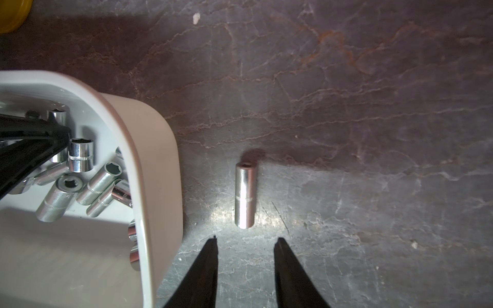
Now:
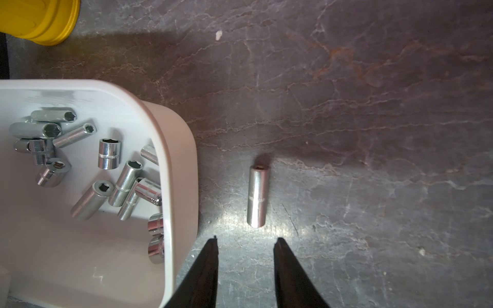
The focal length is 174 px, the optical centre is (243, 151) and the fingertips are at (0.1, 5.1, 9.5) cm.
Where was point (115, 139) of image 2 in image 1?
[87, 139]
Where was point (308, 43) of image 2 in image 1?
[295, 26]
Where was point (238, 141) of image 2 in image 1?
[222, 137]
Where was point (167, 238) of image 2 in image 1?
[141, 244]
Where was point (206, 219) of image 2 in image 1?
[192, 221]
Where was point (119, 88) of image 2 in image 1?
[73, 80]
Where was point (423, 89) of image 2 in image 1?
[418, 75]
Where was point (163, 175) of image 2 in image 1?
[132, 175]
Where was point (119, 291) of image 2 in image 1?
[96, 304]
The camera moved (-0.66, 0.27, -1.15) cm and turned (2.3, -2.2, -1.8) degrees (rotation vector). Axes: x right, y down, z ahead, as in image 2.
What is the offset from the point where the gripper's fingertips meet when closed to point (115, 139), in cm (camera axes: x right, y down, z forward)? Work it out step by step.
Match in image 1: (87, 139)
Lens distortion: small
Without the rotation = (87, 139) rotated by (-2.3, 2.2, 1.8) degrees = (99, 142)
Shift in x = 99 - 115 = -16 px
Pixels from centre = 99 - 243 = -144 px
Depth = (focal length * move right - pixels from centre * move ahead) / shift = (174 * (-0.66) - (-144) * (-1.15)) / (-16) = (-114.84 - 165.6) / (-16) = -280.44 / (-16) = 17.5 cm
Right of the camera = (x - centre x) * depth / focal length = (115 - 243) * 17.5 / 174 = -12.9 cm
Down from the camera = (y - centre y) * depth / focal length = (139 - 151) * 17.5 / 174 = -1.2 cm
From the fingertips = (right, down, depth) - fingertips = (-12.9, -1.2, 17.5) - (0.1, 5.1, 9.5) = (-13.0, -6.3, 8.0) cm
Would the fingertips close on that exact spot? no
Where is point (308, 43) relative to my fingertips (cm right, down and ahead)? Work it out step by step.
Match in image 1: (295, 26)
Lens distortion: small
Without the rotation = (295, 26) rotated by (-2.3, 2.2, 1.8) degrees = (305, 37)
Shift in y = 37 - 43 = -6 px, too small to triangulate
Estimated depth ≈ 13.4 cm
Right of the camera ≈ 5.0 cm
Down from the camera ≈ -7.8 cm
From the fingertips = (right, down, depth) - fingertips = (5.0, -7.8, 13.4) - (0.1, 5.1, 9.5) = (4.9, -12.9, 3.9) cm
Would the fingertips close on that exact spot? no
